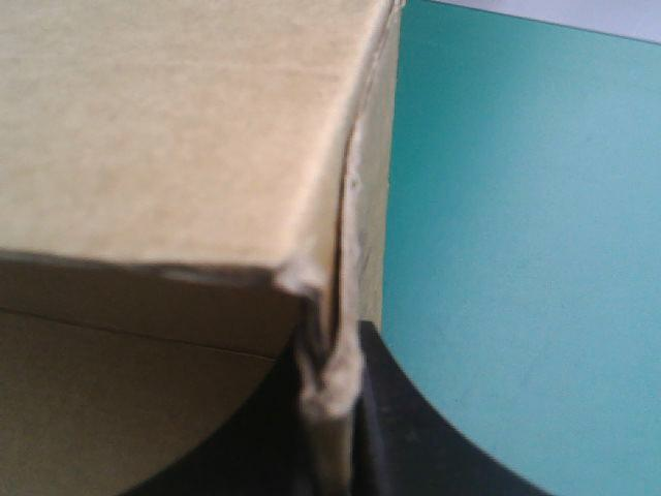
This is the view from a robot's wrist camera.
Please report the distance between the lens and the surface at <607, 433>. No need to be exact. 22 centimeters
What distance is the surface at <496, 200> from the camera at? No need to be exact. 30 centimeters
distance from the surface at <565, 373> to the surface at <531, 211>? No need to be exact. 10 centimeters
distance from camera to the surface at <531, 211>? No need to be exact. 30 centimeters
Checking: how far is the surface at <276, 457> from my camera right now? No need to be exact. 7 centimeters
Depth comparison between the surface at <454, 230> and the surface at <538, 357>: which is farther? The surface at <454, 230>
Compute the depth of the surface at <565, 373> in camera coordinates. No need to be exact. 24 centimeters
